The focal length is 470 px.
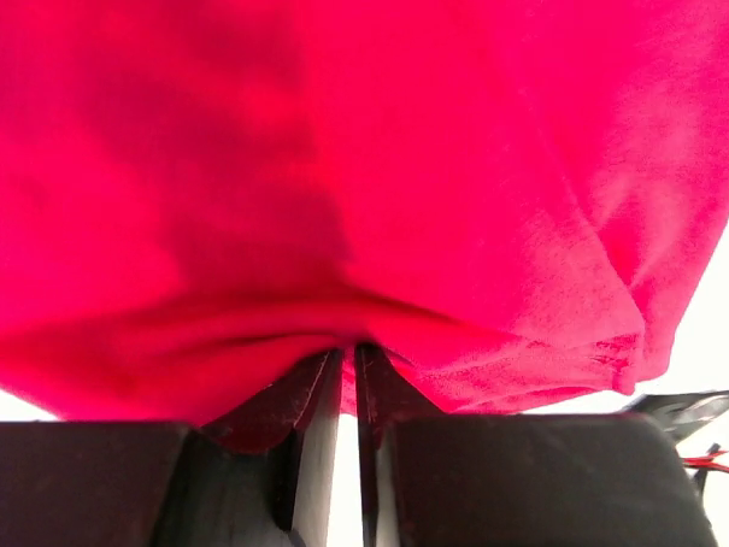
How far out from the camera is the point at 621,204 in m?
0.14

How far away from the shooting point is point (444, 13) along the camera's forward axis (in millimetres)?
98

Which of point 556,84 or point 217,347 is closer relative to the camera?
point 556,84

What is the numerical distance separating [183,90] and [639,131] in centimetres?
11.4

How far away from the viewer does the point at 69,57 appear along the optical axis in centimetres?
9.6

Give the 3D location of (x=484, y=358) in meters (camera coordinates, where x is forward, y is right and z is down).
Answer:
(0.150, 0.039, 0.027)

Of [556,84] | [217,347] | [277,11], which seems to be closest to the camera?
[277,11]

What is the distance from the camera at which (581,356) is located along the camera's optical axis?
0.18 metres

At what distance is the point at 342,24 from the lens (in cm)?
9.6

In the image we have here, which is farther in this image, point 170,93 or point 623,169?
point 623,169

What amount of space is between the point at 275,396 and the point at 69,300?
0.232 feet

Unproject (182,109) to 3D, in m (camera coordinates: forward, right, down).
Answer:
(0.104, -0.040, -0.036)

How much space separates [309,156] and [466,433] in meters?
0.09

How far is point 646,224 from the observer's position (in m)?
0.14

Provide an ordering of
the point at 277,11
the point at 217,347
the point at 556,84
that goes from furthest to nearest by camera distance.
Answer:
the point at 217,347, the point at 556,84, the point at 277,11

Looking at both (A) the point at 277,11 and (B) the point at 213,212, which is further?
(B) the point at 213,212

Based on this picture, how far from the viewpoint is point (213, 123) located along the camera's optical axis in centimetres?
10.7

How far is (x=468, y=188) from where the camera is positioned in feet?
0.40

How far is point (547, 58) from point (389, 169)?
4.4cm

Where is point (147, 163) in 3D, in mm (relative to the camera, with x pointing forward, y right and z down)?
(111, -51, -26)

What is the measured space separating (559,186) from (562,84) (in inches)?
1.04

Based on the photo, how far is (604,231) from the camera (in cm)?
14.2
